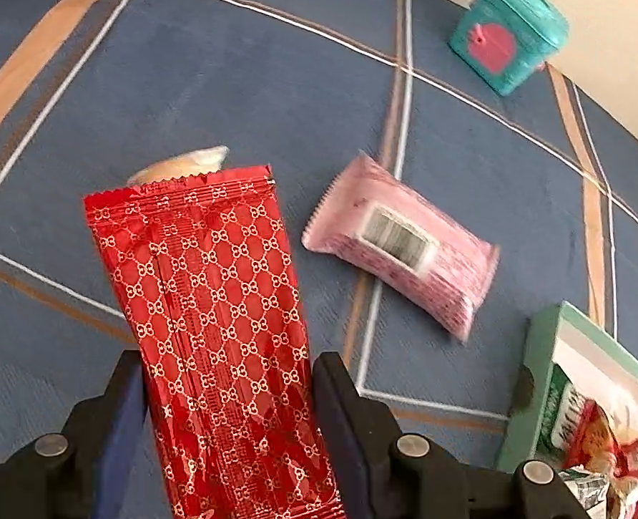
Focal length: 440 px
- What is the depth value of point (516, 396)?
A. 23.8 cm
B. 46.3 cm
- A.
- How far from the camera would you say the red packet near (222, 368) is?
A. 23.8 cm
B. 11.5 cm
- B.
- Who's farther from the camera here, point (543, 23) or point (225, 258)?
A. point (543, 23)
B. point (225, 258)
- A.
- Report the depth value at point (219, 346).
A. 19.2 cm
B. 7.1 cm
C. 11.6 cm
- C.
